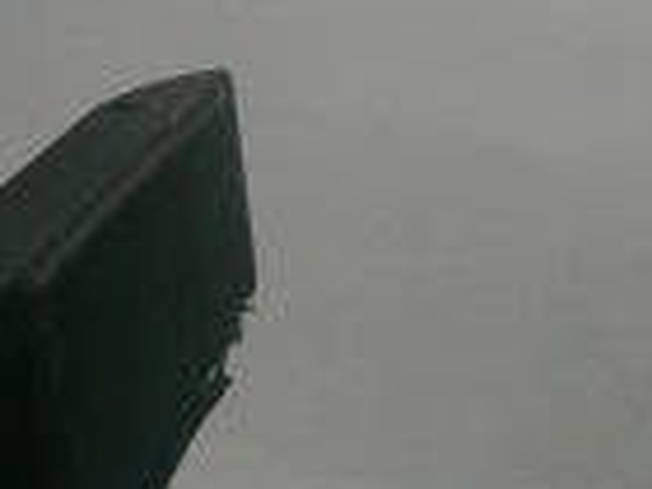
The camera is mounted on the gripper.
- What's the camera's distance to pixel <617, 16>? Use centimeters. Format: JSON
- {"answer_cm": 18.9}
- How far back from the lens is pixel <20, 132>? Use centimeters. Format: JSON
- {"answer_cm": 21.2}
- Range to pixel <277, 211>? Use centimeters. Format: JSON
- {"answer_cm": 18.7}
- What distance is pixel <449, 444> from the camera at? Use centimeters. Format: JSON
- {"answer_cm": 15.7}
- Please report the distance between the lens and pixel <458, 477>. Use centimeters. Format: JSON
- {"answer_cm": 15.4}
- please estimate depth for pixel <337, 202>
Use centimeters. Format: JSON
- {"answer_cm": 18.4}
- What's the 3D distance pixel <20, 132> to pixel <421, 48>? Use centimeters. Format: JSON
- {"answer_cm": 7.9}
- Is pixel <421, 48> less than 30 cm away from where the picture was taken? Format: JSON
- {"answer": true}
